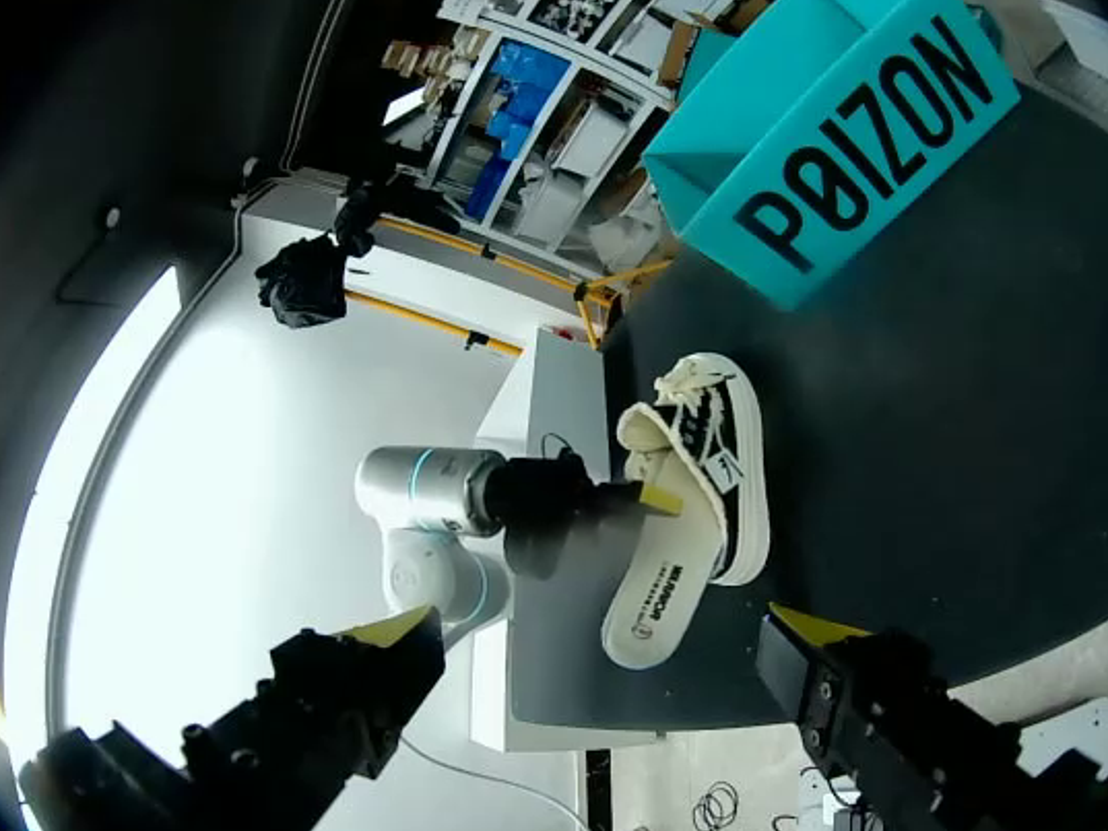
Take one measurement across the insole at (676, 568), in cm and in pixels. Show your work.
True span: about 6.7 cm
Edges: (634, 555), (709, 578)
Span in pixels = sqrt((709 - 634)^2 + (578 - 555)^2) = 78 px
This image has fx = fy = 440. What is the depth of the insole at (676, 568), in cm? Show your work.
Depth = focal length * true span / span in pixels = 440 * 6.7 / 78 = 37.8 cm
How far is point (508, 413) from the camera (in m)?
0.94
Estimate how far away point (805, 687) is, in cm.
7.2
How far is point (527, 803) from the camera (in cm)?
135.8
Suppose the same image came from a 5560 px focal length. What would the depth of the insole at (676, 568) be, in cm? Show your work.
Depth = focal length * true span / span in pixels = 5560 * 6.7 / 78 = 477.6 cm
